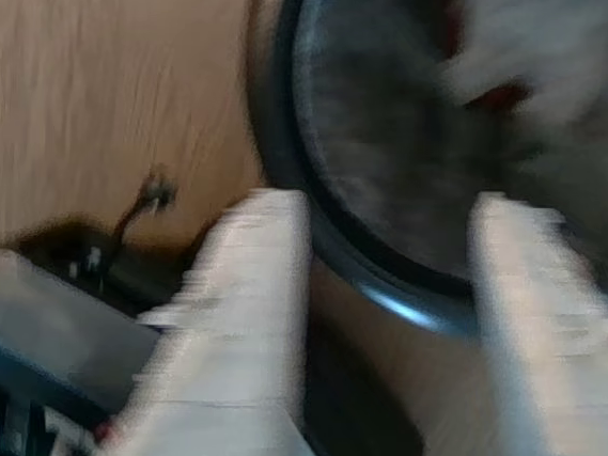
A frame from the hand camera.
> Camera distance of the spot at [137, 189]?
Approximately 775 millimeters.
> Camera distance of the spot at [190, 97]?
Approximately 708 millimeters.
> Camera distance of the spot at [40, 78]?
Approximately 780 millimeters.
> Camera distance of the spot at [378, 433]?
Approximately 567 millimeters.
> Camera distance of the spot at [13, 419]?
Approximately 605 millimeters.
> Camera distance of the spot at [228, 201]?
Approximately 723 millimeters.
